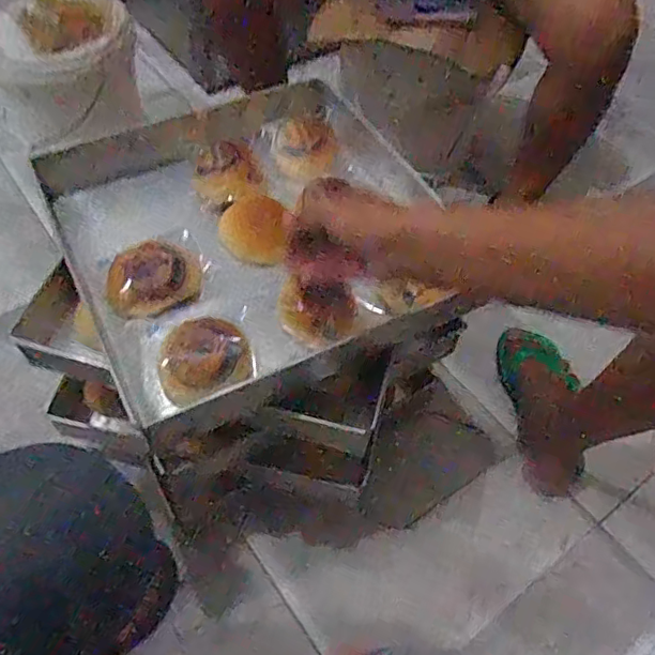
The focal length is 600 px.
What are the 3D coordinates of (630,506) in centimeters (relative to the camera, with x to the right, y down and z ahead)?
(40.7, 24.0, 80.2)

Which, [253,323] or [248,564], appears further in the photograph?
[248,564]

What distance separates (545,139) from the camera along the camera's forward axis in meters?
0.733

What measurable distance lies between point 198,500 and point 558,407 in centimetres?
51.0

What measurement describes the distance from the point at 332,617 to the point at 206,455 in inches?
10.09

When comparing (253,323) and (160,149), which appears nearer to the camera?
(253,323)

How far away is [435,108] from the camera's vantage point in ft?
2.599

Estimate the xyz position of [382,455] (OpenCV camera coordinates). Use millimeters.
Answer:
(78, 181, 847)

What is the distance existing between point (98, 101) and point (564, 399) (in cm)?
86.2

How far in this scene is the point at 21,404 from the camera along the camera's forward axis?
33.36 inches

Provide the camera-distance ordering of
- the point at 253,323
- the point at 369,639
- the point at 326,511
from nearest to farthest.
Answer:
the point at 253,323 < the point at 369,639 < the point at 326,511

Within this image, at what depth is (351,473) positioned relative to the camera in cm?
82.0

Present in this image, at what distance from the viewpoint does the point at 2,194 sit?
3.543ft

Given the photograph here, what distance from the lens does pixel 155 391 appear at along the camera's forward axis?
0.594 metres

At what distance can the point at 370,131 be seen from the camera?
0.772 meters

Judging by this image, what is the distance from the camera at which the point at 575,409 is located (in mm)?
841

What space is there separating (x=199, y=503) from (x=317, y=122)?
515mm

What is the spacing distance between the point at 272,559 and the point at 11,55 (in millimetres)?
842

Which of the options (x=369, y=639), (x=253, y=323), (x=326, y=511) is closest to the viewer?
(x=253, y=323)

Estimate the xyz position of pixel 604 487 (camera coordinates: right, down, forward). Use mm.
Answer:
(377, 218, 816)

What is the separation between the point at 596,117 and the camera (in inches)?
26.18

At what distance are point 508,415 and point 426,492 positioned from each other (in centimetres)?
16.4
